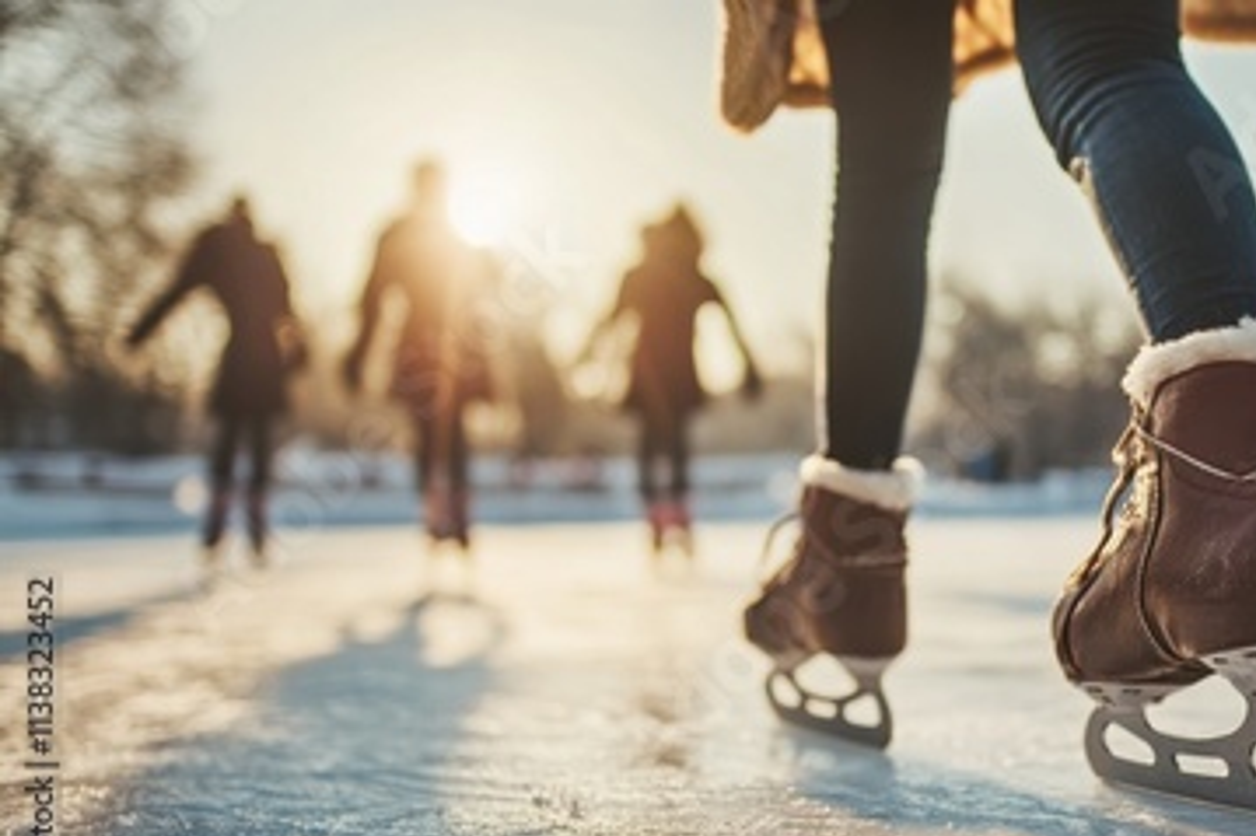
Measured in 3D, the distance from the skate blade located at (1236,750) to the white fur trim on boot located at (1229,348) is 242 mm.
